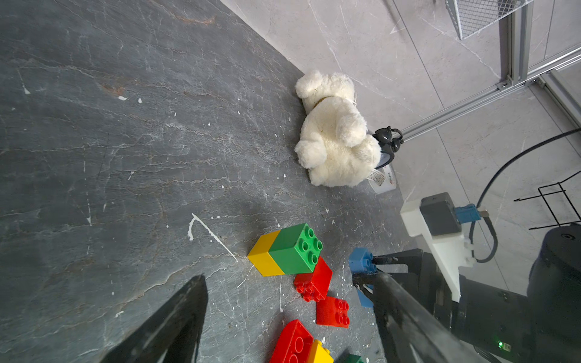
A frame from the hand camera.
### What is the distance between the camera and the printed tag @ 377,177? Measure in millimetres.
It's about 375mm away.

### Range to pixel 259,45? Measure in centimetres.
Roughly 41.5cm.

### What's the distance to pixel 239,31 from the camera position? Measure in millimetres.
Maybe 383mm.

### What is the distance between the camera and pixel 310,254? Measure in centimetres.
It's 19.8cm away.

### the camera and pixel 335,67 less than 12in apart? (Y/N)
N

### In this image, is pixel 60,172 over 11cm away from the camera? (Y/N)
Y

